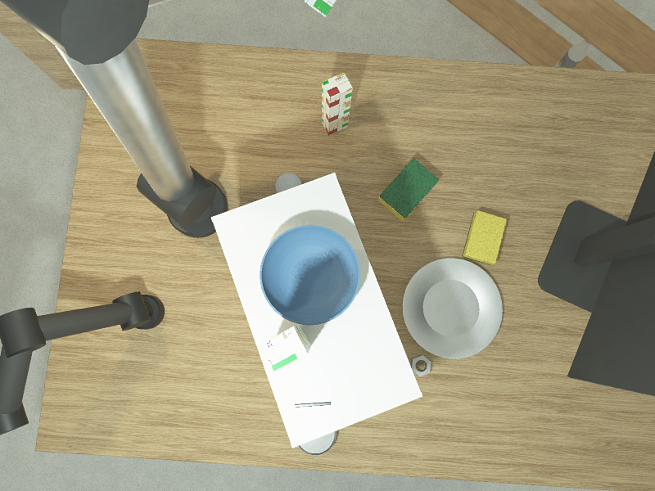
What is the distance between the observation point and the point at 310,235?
789 mm

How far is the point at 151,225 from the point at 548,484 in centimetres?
100.2

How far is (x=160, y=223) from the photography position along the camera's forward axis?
1.141 m

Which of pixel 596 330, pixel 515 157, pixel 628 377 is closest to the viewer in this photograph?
pixel 628 377

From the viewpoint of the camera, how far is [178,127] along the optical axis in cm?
117.5

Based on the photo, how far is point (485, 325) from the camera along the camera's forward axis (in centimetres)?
110.5

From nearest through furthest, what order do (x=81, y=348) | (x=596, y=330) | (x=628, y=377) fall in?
(x=628, y=377) → (x=596, y=330) → (x=81, y=348)

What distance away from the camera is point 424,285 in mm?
1118

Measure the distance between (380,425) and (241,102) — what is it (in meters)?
0.773

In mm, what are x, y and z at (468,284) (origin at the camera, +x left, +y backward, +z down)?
(-306, -1123, 84)

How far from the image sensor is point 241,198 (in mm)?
1152

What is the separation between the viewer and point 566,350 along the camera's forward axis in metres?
1.109

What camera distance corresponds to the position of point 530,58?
204.4 centimetres

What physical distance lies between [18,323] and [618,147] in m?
1.243

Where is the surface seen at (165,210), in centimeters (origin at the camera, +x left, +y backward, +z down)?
(29.5, -94.4, -6.3)

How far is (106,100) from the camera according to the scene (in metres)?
0.587

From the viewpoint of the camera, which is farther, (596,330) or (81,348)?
(81,348)

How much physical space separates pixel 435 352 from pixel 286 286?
1.467 feet

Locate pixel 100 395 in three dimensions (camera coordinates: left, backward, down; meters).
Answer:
(0.476, -1.085, 0.315)

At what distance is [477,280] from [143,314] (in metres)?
0.692

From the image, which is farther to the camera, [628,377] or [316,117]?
[316,117]

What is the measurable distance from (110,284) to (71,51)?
760 millimetres
